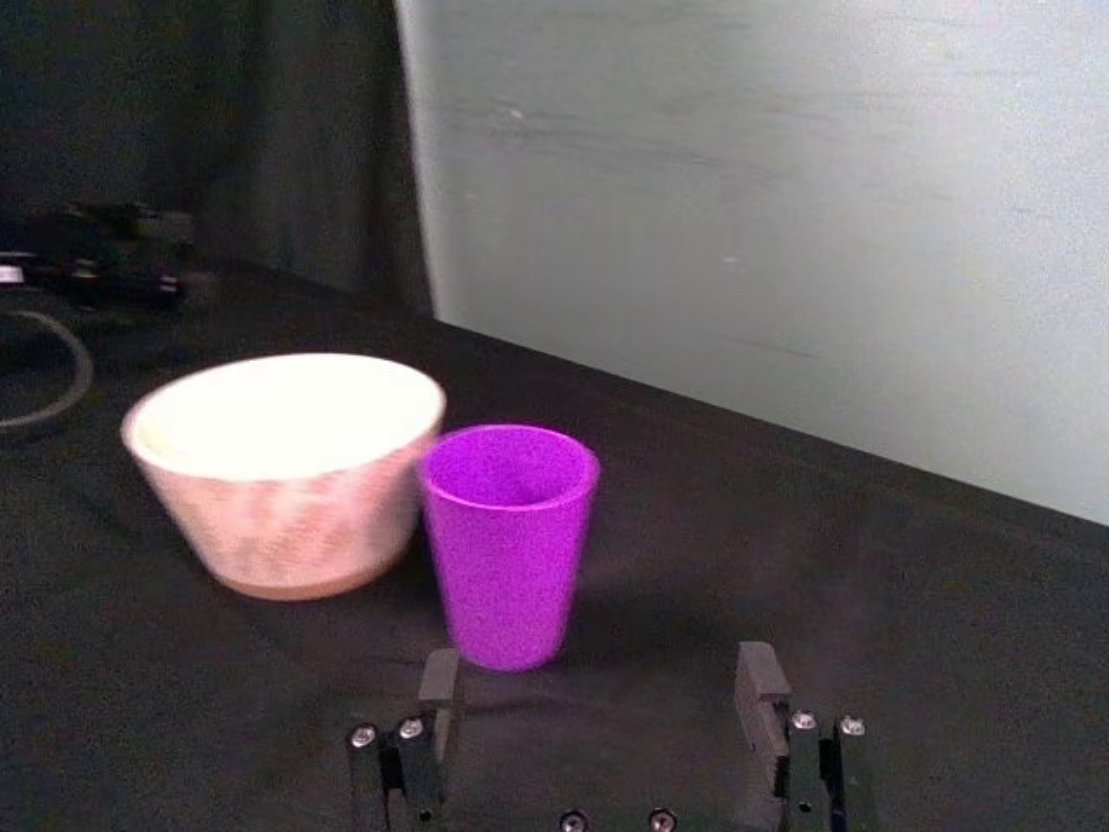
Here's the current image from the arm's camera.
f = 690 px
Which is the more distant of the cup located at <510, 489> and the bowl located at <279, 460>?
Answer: The bowl lies farther out.
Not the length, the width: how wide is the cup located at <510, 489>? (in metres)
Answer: 0.056 metres
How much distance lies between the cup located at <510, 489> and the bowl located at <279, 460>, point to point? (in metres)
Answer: Around 0.147 metres, point to point.
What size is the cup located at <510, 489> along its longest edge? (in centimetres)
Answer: 9.6 centimetres.
